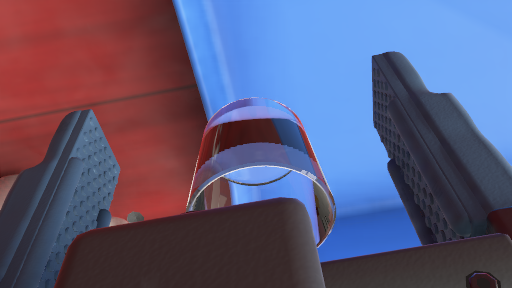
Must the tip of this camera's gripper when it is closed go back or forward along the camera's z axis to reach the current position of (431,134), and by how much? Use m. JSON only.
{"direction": "back", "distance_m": 0.048}

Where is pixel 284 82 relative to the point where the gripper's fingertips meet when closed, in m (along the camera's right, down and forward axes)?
(0.024, -0.027, 0.109)

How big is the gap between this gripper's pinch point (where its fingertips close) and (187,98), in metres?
0.12

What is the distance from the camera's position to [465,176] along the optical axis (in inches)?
3.76

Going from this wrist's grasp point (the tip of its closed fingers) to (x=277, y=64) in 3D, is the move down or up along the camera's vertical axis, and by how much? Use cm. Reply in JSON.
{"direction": "up", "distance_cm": 3.6}

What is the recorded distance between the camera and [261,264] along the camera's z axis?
0.05 metres

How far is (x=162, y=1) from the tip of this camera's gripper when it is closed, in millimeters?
113

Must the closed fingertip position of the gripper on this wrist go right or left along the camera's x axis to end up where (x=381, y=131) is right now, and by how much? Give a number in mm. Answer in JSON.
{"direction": "right", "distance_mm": 48}

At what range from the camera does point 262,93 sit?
0.888 feet

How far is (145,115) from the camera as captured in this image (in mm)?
280

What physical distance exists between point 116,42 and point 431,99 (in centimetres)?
18.7

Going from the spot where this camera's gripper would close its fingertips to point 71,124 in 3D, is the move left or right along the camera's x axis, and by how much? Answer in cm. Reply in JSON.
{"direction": "left", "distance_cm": 5.3}

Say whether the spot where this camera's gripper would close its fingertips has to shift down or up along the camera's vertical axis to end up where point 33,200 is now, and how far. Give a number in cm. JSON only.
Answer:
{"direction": "down", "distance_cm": 2.5}

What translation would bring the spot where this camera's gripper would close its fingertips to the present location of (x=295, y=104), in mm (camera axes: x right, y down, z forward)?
(31, -14, 119)

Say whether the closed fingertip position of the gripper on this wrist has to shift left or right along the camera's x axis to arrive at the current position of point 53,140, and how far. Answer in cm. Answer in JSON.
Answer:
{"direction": "left", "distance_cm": 5.6}

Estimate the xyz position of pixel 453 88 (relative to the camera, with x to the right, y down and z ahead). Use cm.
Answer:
(12.2, -3.4, 27.6)

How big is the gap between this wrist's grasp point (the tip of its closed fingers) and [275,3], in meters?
0.10

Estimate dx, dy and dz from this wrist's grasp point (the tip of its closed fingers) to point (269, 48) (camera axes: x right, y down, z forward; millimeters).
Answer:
(14, -44, 96)

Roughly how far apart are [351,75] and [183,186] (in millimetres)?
139

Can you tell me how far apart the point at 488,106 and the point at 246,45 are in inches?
6.33
